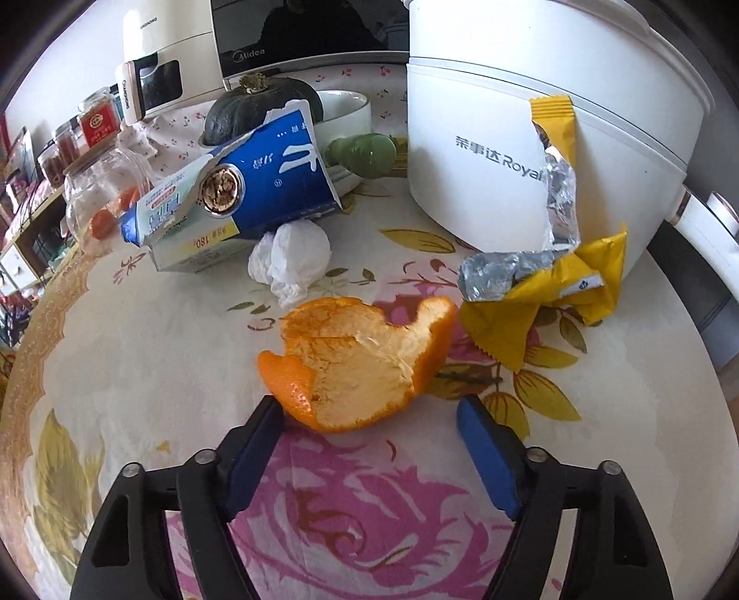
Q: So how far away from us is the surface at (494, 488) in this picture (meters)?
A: 0.071
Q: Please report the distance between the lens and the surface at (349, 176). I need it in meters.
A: 0.185
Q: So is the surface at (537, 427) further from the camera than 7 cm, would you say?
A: Yep
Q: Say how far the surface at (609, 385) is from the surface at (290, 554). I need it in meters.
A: 0.181
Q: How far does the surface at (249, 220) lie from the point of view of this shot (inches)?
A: 5.2
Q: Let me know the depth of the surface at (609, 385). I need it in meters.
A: 0.118
